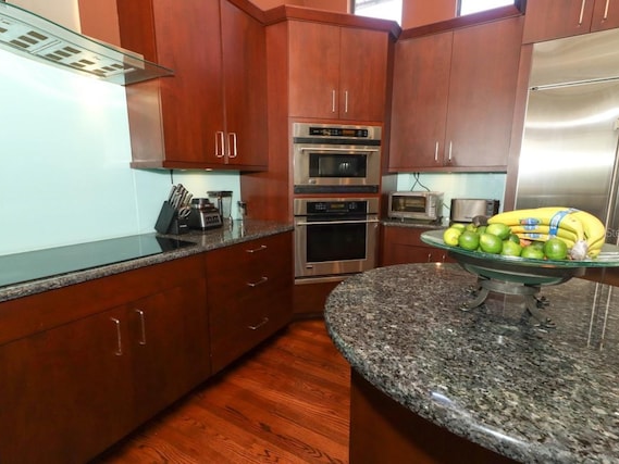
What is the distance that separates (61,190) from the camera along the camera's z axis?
5.45ft

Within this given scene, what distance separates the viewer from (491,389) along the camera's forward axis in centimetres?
55

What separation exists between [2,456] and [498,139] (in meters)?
3.19

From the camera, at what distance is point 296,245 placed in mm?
2560

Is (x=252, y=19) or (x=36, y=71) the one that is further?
(x=252, y=19)

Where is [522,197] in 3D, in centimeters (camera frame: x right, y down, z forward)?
(149, -24, 222)

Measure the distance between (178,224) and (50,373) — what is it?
1024 millimetres

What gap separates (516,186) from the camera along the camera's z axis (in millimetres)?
2241

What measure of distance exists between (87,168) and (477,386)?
203 centimetres

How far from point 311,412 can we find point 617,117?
2452 millimetres

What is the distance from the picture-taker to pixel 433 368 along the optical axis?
60cm

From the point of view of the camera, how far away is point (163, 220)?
2048mm

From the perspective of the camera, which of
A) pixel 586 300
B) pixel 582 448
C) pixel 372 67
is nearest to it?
pixel 582 448

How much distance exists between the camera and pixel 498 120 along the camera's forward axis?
2434 mm

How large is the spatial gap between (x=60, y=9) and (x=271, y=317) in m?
2.12

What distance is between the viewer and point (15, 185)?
1491 millimetres

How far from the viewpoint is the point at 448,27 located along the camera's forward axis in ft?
8.22

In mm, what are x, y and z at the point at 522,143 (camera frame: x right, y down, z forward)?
(1468, -606, 2182)

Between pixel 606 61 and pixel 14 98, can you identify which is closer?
pixel 14 98

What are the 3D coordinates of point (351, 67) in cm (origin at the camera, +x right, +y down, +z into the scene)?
(33, -129, 250)

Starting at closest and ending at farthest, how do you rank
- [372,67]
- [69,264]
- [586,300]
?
[586,300], [69,264], [372,67]

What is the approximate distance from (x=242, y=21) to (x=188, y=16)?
49cm

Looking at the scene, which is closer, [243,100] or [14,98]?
[14,98]
